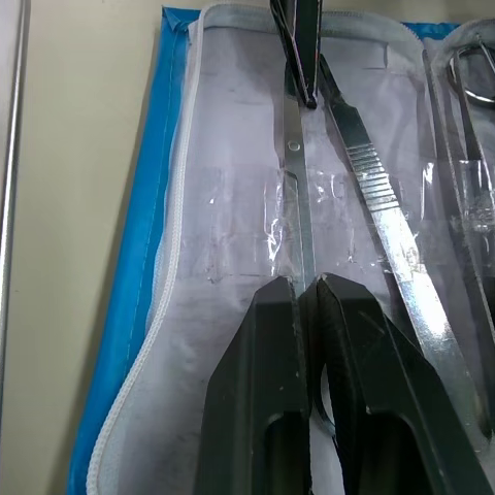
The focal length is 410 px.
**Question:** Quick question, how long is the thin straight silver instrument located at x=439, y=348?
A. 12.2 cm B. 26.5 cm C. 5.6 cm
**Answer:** A

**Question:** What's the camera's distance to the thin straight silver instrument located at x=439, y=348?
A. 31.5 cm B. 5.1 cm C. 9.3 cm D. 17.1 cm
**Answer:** C

